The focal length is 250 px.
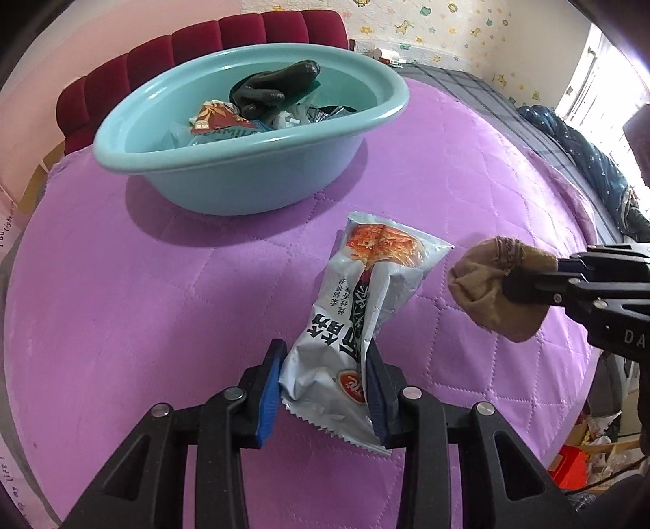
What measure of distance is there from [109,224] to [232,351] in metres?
0.19

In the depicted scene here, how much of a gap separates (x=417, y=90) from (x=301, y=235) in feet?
1.29

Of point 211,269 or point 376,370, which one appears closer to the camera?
point 376,370

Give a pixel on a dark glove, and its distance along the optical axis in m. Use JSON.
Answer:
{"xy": [276, 81], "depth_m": 0.165}

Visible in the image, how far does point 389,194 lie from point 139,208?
0.24 metres

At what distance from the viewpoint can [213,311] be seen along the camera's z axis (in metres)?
0.16

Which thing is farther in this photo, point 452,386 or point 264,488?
point 452,386

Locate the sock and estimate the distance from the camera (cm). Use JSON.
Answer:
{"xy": [479, 293], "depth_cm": 12.4}

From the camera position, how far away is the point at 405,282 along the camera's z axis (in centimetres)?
12.1

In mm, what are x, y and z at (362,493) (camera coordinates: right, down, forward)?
(28, 137, 117)

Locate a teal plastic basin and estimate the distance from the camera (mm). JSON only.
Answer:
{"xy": [252, 179], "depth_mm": 132}

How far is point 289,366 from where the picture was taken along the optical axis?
0.10 metres

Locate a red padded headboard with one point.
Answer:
(203, 45)

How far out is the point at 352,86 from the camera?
0.20 meters

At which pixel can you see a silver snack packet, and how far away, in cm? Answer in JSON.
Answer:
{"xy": [365, 293], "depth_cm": 11.8}

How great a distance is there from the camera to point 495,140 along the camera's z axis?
0.28 m

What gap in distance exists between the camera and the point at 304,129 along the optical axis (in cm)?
10.1

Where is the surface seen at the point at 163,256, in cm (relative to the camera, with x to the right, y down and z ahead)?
(-12.8, -2.0, 17.4)

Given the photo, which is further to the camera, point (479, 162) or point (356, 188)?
point (479, 162)

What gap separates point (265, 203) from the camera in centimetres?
17.0

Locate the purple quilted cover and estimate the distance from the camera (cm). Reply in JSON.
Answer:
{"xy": [162, 305], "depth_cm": 15.8}

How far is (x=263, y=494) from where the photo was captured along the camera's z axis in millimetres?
113

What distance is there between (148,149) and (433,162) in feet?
0.99
